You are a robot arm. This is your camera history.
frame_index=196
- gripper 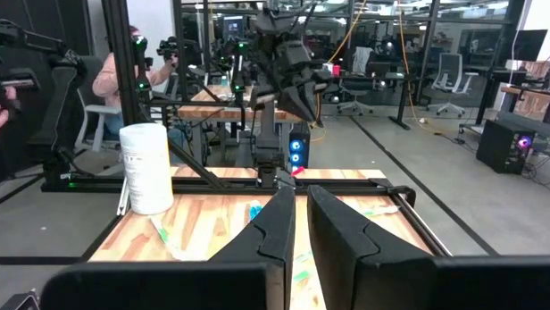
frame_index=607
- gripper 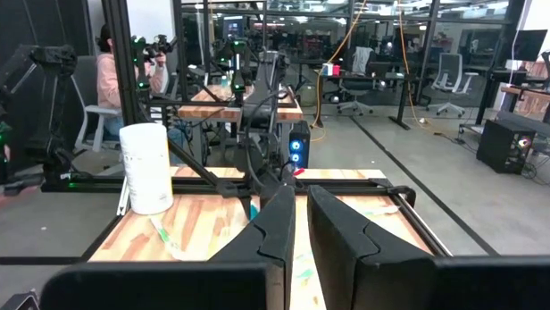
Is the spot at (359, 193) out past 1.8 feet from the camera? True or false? true
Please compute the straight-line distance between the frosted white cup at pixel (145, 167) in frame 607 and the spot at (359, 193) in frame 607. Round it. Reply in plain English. The actual distance between the frosted white cup at pixel (145, 167) in frame 607 and the spot at (359, 193) in frame 607 is close to 2 feet.
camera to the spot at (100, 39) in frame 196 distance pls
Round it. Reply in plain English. Measured from the camera, the spot at (100, 39) in frame 196 is 12 feet away.
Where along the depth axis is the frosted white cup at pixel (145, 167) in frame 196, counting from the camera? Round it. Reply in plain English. Judging by eye, the frosted white cup at pixel (145, 167) in frame 196 is 2 feet from the camera.
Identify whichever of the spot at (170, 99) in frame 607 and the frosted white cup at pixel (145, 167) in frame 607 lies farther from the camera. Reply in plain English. Of the spot at (170, 99) in frame 607 and the frosted white cup at pixel (145, 167) in frame 607, the camera is farther from the spot at (170, 99) in frame 607.
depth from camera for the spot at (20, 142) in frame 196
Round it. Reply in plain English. The spot at (20, 142) in frame 196 is at a depth of 9 feet.
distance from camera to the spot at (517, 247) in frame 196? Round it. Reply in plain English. The spot at (517, 247) in frame 196 has a depth from the camera of 6 feet.
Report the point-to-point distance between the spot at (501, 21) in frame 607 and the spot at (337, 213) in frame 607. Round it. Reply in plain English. Taking depth into account, the spot at (501, 21) in frame 607 and the spot at (337, 213) in frame 607 are 17 feet apart.
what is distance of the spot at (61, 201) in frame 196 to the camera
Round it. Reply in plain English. The z-distance from the camera to the spot at (61, 201) in frame 196 is 7 feet.
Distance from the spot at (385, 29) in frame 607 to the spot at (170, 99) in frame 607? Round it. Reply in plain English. Straight-line distance, the spot at (170, 99) in frame 607 to the spot at (385, 29) in frame 607: 12 feet.
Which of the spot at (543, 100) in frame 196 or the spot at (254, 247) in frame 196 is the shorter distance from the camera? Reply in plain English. Weighing the spot at (543, 100) in frame 196 against the spot at (254, 247) in frame 196 for camera distance, the nearer is the spot at (254, 247) in frame 196.
